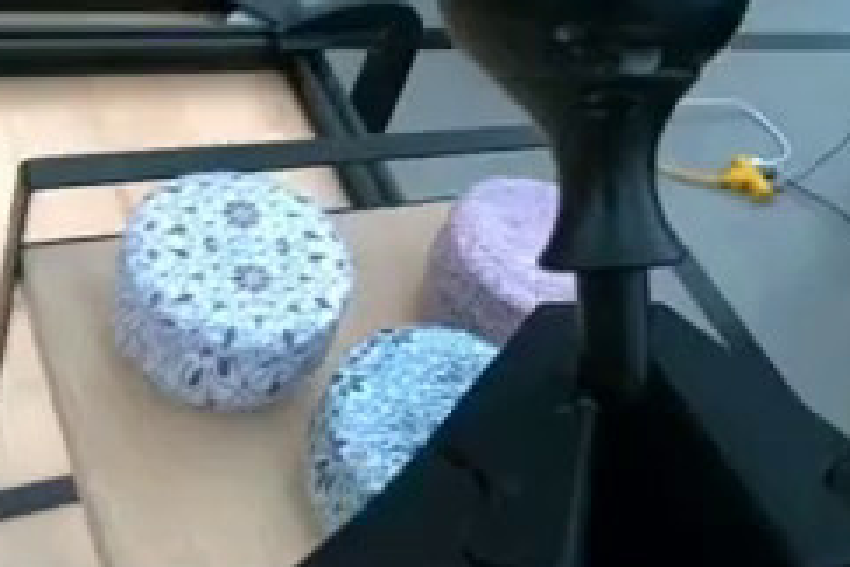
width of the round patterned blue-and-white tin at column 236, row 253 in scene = 5.9 cm
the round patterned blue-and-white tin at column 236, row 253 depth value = 29.8 cm
